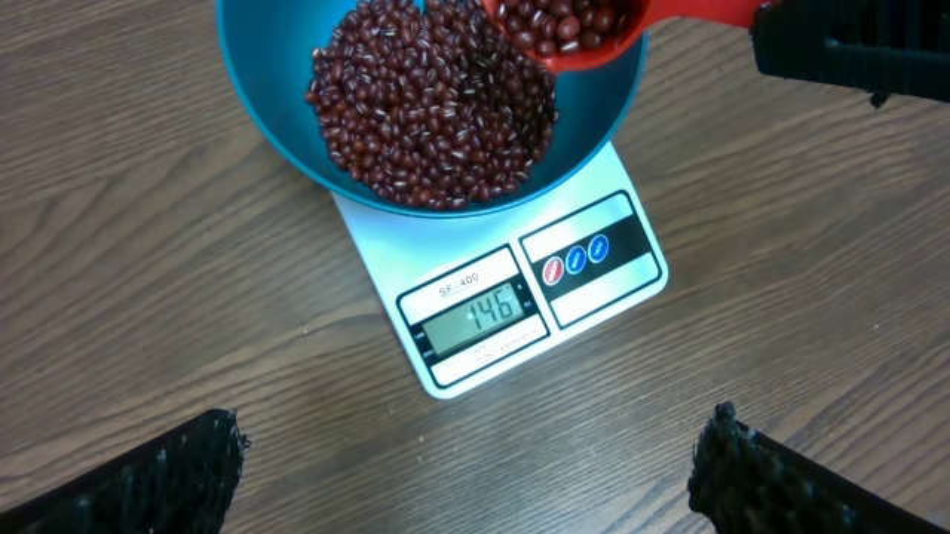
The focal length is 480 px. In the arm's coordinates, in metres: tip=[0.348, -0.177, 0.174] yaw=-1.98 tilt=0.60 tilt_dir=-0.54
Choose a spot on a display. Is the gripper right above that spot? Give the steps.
Display: pixel (480, 316)
Where the gripper would land: (447, 373)
Error right in the picture ≈ 0.017 m
Error up in the picture ≈ 0.030 m
Picture right, in the arm's axes = (cos(yaw), sin(yaw)) = (cos(-1.98), sin(-1.98)) = (-0.398, -0.917)
Picture up, in the arm's axes = (-sin(yaw), cos(yaw)) = (0.917, -0.398)
Move = error right × picture right + error up × picture up = 0.017 × (-0.398, -0.917) + 0.030 × (0.917, -0.398) = (0.021, -0.028) m
New position = tip + move = (0.348, -0.177) + (0.021, -0.028) = (0.369, -0.205) m
Length of the move = √(0.021² + (-0.028)²) = 0.035 m
Lined up (within 0.02 m)? 0.035 ≥ 0.02, so no
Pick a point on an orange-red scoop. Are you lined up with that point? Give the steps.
Orange-red scoop: pixel (585, 61)
Where the gripper would land: (447, 373)
Error right in the picture ≈ 0.038 m
Error up in the picture ≈ 0.106 m
Picture right, in the arm's axes = (cos(yaw), sin(yaw)) = (cos(-1.98), sin(-1.98)) = (-0.398, -0.917)
Picture up, in the arm's axes = (-sin(yaw), cos(yaw)) = (0.917, -0.398)
Move = error right × picture right + error up × picture up = 0.038 × (-0.398, -0.917) + 0.106 × (0.917, -0.398) = (0.082, -0.077) m
New position = tip + move = (0.348, -0.177) + (0.082, -0.077) = (0.430, -0.254) m
Length of the move = √(0.082² + (-0.077)²) = 0.112 m
Lined up (within 0.02 m)? 0.112 ≥ 0.02, so no
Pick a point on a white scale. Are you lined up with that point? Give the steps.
White scale: pixel (496, 282)
Where the gripper would land: (447, 373)
Error right in the picture ≈ 0.026 m
Error up in the picture ≈ 0.048 m
Picture right, in the arm's axes = (cos(yaw), sin(yaw)) = (cos(-1.98), sin(-1.98)) = (-0.398, -0.917)
Picture up, in the arm's axes = (-sin(yaw), cos(yaw)) = (0.917, -0.398)
Move = error right × picture right + error up × picture up = 0.026 × (-0.398, -0.917) + 0.048 × (0.917, -0.398) = (0.034, -0.043) m
New position = tip + move = (0.348, -0.177) + (0.034, -0.043) = (0.382, -0.220) m
Length of the move = √(0.034² + (-0.043)²) = 0.055 m
Lined up (within 0.02 m)? 0.055 ≥ 0.02, so no
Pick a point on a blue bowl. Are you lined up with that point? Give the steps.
Blue bowl: pixel (272, 30)
Where the gripper would land: (447, 373)
Error right in the picture ≈ -0.081 m
Error up in the picture ≈ 0.152 m
Picture right, in the arm's axes = (cos(yaw), sin(yaw)) = (cos(-1.98), sin(-1.98)) = (-0.398, -0.917)
Picture up, in the arm's axes = (-sin(yaw), cos(yaw)) = (0.917, -0.398)
Move = error right × picture right + error up × picture up = -0.081 × (-0.398, -0.917) + 0.152 × (0.917, -0.398) = (0.172, 0.014) m
New position = tip + move = (0.348, -0.177) + (0.172, 0.014) = (0.520, -0.163) m
Length of the move = √(0.172² + 0.014²) = 0.173 m
Lined up (within 0.02 m)? 0.173 ≥ 0.02, so no
